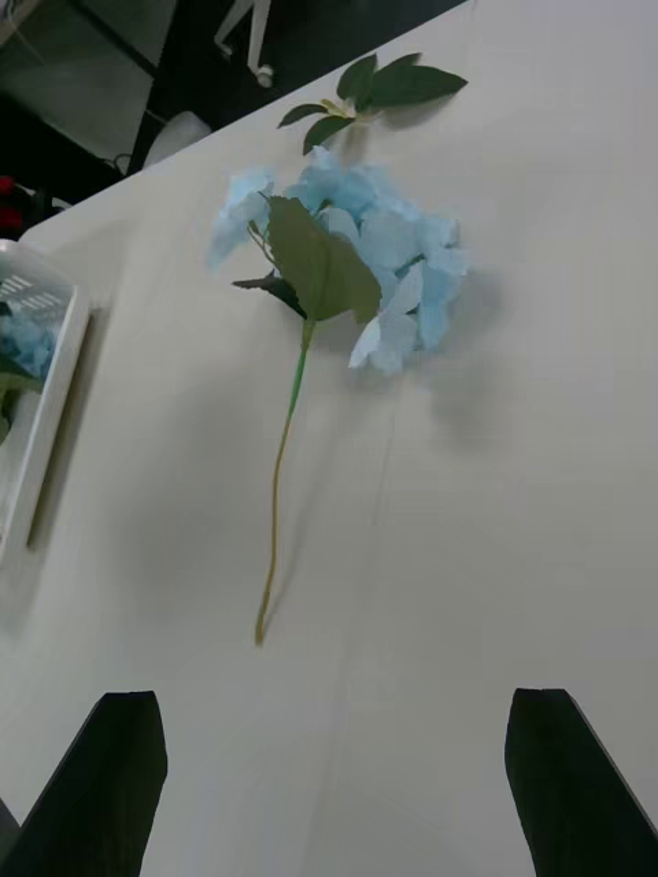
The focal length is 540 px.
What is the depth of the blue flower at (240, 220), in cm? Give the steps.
Physical size ~ 5.2 cm
Edge pixels: (228, 253), (260, 170)
Size in pixels = sqrt((260 - 228)**2 + (253 - 170)**2) = 89 px
Distance = focal length * physical size / size in pixels = 540 * 5.2 / 89 = 31.6 cm
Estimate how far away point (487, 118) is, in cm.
34.5
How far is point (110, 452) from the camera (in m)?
0.55
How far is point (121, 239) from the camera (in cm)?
66.5
